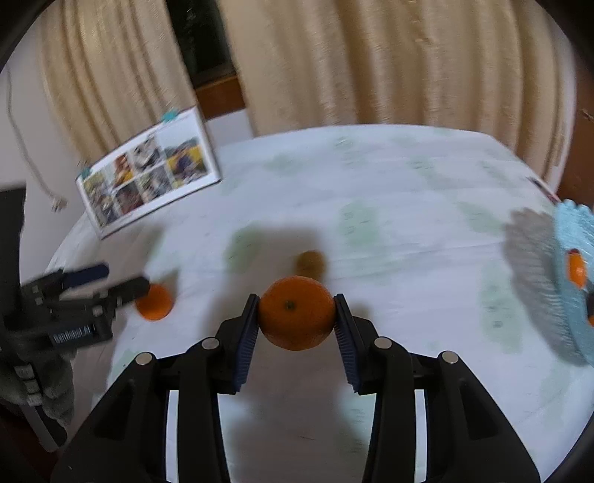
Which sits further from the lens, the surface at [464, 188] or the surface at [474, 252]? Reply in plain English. The surface at [464, 188] is further.
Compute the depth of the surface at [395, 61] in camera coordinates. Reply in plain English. Somewhere near 44.9 centimetres.
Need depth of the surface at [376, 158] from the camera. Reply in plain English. The camera is 31.9 centimetres from the surface at [376, 158].
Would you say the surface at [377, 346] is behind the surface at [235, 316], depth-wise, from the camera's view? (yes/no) no
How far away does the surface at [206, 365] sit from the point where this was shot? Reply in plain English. Looks like 6.3 centimetres.
